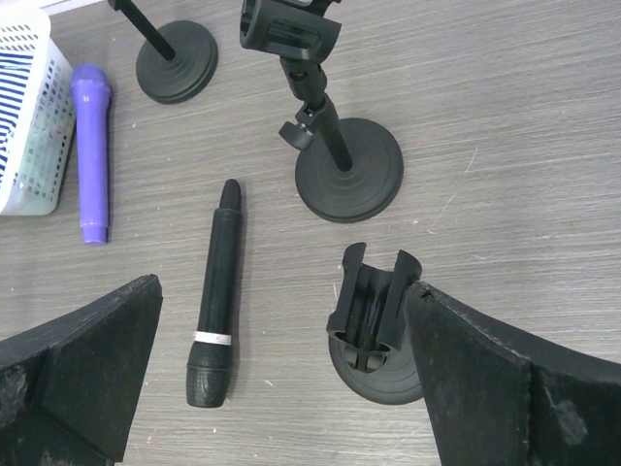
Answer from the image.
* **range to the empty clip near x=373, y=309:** 21.4cm.
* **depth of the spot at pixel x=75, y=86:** 50.7cm.
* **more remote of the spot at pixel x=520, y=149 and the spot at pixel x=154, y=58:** The spot at pixel x=154, y=58.
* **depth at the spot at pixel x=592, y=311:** 36.8cm.
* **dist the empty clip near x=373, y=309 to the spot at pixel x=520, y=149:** 28.4cm.
